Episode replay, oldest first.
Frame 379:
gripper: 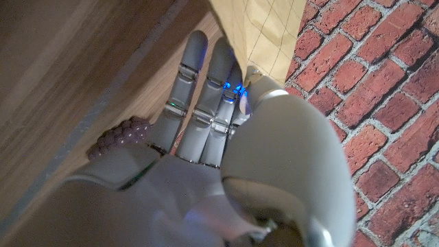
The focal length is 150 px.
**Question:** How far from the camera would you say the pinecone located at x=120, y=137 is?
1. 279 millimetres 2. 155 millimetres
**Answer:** 1. 279 millimetres

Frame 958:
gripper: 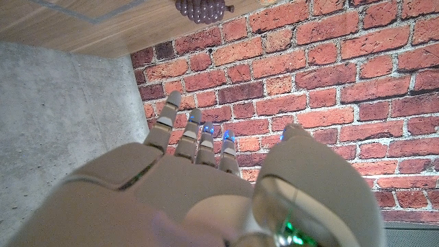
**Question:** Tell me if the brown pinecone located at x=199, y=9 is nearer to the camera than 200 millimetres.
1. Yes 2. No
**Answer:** 2. No

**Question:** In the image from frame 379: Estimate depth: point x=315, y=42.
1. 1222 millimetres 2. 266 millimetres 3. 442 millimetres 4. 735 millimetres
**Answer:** 3. 442 millimetres

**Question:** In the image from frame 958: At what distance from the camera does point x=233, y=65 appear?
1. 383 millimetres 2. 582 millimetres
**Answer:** 2. 582 millimetres

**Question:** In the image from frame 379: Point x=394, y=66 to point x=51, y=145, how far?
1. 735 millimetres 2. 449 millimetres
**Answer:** 1. 735 millimetres

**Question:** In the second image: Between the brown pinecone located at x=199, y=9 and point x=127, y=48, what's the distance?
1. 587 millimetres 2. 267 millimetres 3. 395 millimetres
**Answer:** 3. 395 millimetres

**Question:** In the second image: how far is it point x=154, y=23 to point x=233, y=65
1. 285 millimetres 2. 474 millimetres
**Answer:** 1. 285 millimetres

